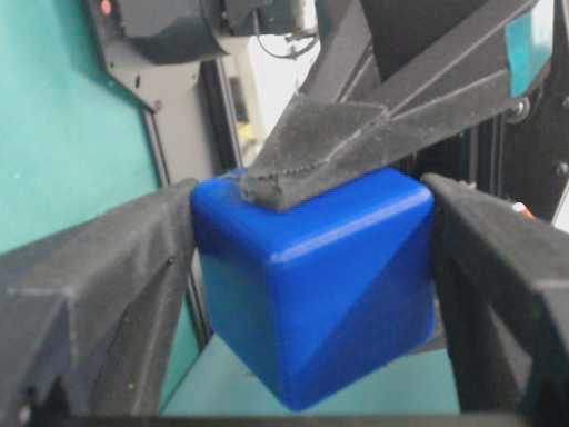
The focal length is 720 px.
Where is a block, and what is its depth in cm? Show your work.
Location: (320, 282)
Endpoints: (312, 199), (322, 399)
Apparent size = √((322 - 312)² + (399 - 199)²) = 200 px
Physical size ≈ 4.2 cm
Distance = focal length · physical size / apparent size = 720 · 4.2 / 200 = 15.1 cm
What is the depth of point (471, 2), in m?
0.187
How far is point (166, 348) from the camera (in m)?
0.136
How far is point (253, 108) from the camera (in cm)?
93.9
